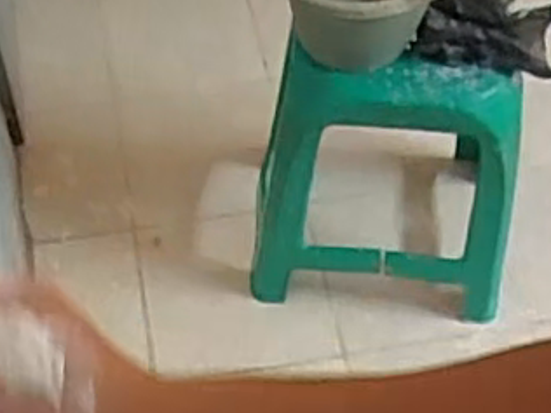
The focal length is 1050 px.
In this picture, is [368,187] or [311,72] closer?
[311,72]

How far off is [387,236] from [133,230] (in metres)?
0.46

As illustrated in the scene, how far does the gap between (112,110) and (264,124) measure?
1.059ft

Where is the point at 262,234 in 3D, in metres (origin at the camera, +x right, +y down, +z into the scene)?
(-0.021, 0.043, 1.631)

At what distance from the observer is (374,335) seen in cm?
169.2

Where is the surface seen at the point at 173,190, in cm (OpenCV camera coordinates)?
(-18.2, -2.8, 186.4)

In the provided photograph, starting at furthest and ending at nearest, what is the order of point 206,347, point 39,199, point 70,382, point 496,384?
1. point 39,199
2. point 206,347
3. point 496,384
4. point 70,382

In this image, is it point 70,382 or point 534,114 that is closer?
point 70,382

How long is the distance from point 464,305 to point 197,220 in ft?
1.62

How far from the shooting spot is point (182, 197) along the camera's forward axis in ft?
6.13

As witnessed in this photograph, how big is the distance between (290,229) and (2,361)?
4.077 ft

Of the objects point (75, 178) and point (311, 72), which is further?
point (75, 178)

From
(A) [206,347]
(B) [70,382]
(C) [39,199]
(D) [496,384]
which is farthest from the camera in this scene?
(C) [39,199]

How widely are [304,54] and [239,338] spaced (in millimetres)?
483

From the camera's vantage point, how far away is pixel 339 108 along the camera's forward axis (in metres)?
1.43

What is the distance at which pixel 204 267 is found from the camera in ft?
5.61

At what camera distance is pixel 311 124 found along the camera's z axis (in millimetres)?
1458

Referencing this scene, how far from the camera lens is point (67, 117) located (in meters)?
1.90

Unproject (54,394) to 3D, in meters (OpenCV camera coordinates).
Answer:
(-0.079, 0.068, 0.376)

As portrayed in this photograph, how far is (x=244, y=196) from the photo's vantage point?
1891 millimetres

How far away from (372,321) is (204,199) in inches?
15.30

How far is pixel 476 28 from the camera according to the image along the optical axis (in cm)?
135.9

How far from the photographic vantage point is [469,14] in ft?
4.57
